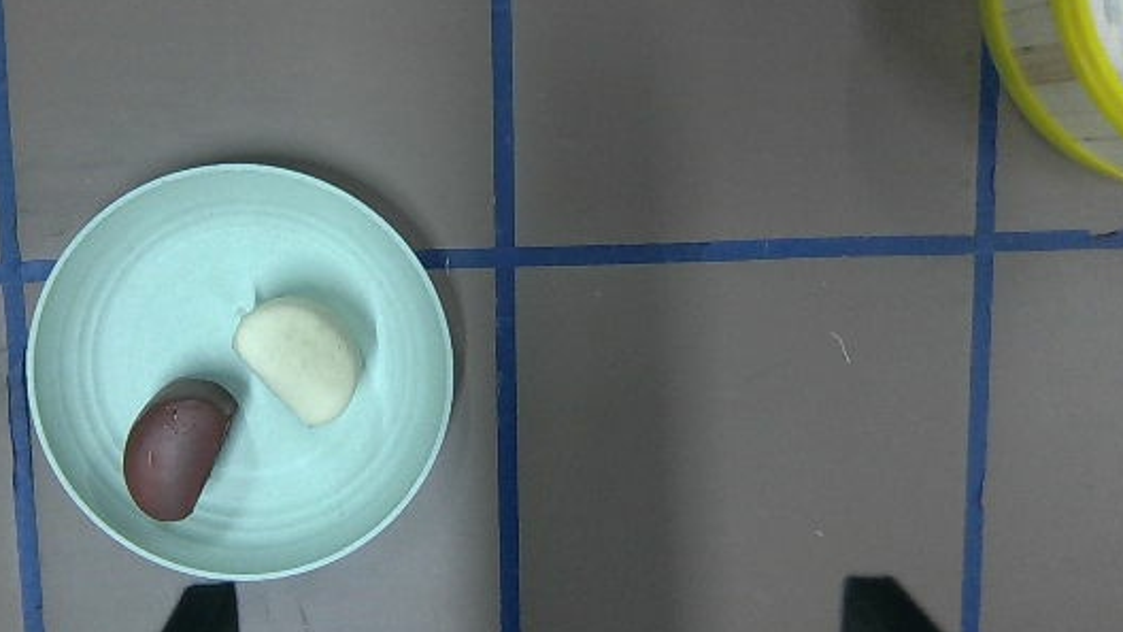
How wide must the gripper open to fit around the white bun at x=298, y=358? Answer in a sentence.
The physical width of the white bun at x=298, y=358 comes out to 4.2 cm.

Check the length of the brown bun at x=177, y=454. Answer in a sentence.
The physical length of the brown bun at x=177, y=454 comes to roughly 6.4 cm.

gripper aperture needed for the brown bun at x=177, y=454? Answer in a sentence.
The brown bun at x=177, y=454 measures 4.1 cm across.

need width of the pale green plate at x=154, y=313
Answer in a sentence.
Side to side, the width of the pale green plate at x=154, y=313 is about 19.9 cm.

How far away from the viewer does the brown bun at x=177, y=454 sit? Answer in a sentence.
Seen from the camera, the brown bun at x=177, y=454 lies at a depth of 44.9 cm.

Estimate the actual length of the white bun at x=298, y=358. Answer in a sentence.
Physically, the white bun at x=298, y=358 is about 6.2 cm in length.

